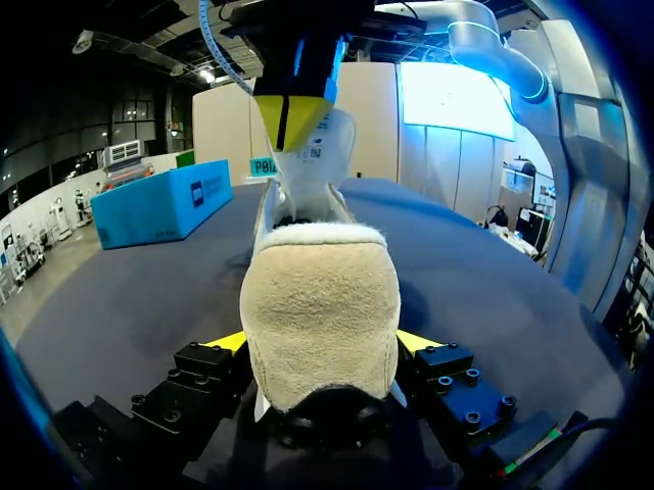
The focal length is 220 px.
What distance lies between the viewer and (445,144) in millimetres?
1892

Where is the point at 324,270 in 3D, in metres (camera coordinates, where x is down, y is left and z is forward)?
(0.007, 0.000, 0.071)

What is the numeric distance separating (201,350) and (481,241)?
1.428 ft

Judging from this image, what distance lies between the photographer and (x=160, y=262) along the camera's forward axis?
0.282 metres

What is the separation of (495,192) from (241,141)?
318.3 cm

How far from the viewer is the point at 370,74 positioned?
5.189 feet

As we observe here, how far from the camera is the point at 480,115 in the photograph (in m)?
1.184

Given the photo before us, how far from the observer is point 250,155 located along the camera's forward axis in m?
2.201

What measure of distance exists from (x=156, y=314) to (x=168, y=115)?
7.159m

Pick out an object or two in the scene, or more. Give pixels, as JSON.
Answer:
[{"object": "tongue", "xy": [332, 138]}]

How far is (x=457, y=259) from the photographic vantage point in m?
0.274

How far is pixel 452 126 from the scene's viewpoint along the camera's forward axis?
4.541ft

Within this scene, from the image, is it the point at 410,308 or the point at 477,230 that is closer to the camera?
the point at 410,308

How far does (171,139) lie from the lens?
4535mm

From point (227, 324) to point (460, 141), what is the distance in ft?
8.696

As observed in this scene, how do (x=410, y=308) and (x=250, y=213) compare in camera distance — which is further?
(x=250, y=213)

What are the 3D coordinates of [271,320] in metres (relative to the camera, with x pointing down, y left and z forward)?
(0.025, 0.019, 0.073)

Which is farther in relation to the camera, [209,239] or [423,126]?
[423,126]
